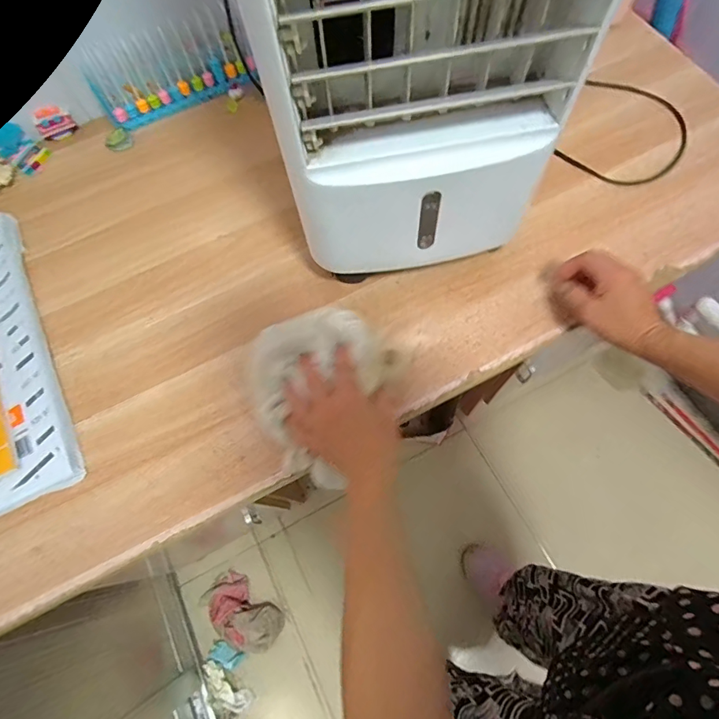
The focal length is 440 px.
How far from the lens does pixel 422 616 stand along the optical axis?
31.8cm

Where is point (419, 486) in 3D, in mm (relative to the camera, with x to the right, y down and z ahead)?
(154, 324, 1110)

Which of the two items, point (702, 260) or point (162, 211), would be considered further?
point (162, 211)

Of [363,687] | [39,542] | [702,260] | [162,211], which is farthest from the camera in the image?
[162,211]

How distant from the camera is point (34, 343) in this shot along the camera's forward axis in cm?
50.7

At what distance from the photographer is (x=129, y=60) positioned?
0.574 m

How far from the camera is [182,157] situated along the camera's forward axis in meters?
0.612

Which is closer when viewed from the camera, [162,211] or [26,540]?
[26,540]

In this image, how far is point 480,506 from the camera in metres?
1.073

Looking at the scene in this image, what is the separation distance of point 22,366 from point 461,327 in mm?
501

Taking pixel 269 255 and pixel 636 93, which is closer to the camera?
pixel 269 255

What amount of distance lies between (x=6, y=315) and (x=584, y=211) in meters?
0.714

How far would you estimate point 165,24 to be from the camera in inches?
22.22

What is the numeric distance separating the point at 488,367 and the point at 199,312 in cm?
34.1

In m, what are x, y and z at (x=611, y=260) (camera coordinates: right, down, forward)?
(0.257, -0.100, 0.444)

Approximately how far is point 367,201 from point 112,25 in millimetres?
425

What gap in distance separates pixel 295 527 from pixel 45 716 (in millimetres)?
555

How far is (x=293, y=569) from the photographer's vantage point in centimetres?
107.0

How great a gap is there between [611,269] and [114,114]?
2.187 ft

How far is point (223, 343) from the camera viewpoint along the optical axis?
0.503 metres

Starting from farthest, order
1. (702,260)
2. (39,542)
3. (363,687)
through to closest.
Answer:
(702,260) > (39,542) > (363,687)

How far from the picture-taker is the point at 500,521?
1.056 metres

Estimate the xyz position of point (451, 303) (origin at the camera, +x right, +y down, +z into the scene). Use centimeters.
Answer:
(10.7, -6.5, 50.8)
